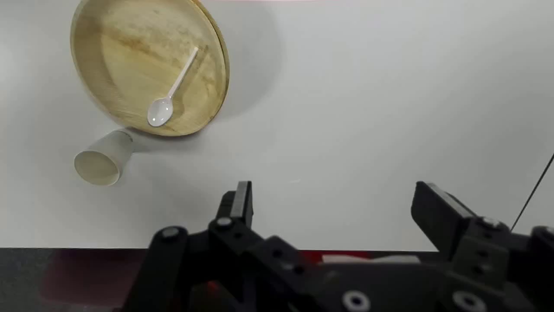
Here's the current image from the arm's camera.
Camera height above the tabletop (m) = 0.525
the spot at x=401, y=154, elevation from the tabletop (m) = 0.000
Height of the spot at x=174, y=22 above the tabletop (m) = 0.029
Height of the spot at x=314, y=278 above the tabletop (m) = 0.474
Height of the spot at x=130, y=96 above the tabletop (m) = 0.021
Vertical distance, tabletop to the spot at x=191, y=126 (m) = 0.047
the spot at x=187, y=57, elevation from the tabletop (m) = 0.029
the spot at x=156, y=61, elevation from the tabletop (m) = 0.024
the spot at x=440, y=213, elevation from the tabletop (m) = 0.422
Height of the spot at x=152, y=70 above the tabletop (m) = 0.023
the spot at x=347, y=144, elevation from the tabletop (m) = 0.000
